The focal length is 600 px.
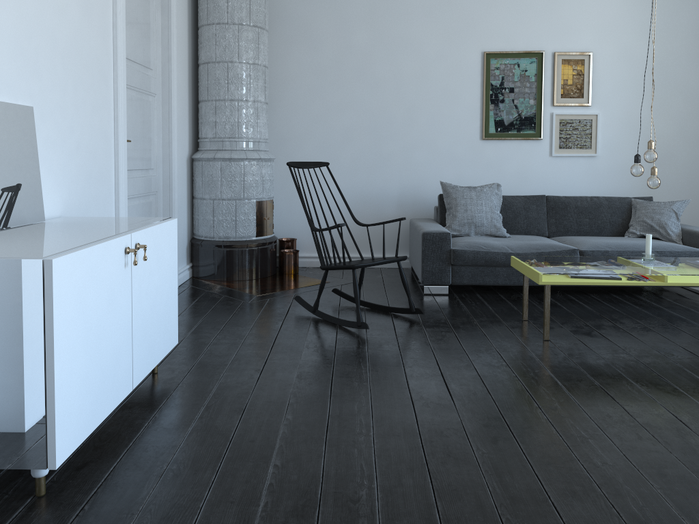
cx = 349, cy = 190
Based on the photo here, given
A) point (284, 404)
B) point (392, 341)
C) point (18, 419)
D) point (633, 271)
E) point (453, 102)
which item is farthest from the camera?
point (633, 271)

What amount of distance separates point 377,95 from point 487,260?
6.44ft

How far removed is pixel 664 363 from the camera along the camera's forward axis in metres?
3.05

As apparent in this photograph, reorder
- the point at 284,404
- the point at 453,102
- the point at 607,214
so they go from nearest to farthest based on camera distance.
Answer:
the point at 284,404
the point at 607,214
the point at 453,102

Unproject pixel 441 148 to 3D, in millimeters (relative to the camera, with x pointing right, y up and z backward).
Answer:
(860, 394, -5632)

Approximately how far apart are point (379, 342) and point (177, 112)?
2573 millimetres

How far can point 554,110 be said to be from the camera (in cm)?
560

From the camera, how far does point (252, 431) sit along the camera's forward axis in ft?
7.38

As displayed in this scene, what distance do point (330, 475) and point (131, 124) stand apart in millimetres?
2781

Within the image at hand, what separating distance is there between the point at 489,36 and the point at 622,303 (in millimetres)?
2658

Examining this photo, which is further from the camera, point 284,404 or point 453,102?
point 453,102

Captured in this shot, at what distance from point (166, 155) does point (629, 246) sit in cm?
358

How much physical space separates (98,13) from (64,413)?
2298 mm

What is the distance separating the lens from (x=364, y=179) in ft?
18.5

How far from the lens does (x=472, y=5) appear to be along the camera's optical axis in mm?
5563

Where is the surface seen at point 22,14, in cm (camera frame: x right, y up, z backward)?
(-139, 74, -255)

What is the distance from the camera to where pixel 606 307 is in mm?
4201

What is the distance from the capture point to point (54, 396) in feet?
5.64

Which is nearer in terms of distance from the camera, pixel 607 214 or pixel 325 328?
pixel 325 328

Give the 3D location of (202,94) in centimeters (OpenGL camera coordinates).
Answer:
(-125, 81, -510)

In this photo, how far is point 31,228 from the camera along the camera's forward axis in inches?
249

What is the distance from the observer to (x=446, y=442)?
217cm

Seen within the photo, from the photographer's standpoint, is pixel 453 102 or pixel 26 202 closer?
pixel 26 202
